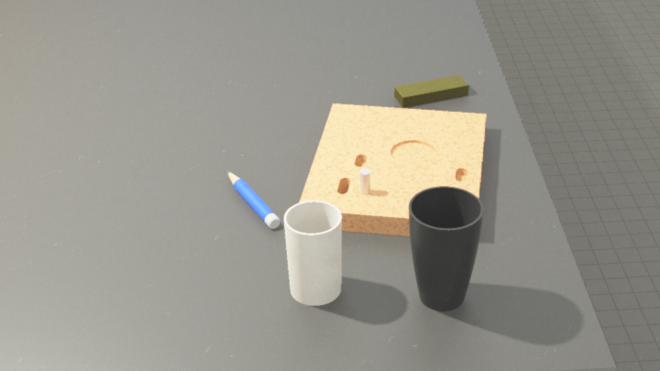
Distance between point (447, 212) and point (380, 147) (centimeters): 20
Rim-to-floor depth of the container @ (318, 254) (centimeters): 8
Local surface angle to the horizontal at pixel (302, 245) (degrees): 89
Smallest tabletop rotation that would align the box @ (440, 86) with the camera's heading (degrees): 73
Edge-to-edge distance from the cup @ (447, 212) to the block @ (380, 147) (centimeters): 6
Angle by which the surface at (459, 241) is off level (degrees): 87
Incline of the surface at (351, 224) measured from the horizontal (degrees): 90
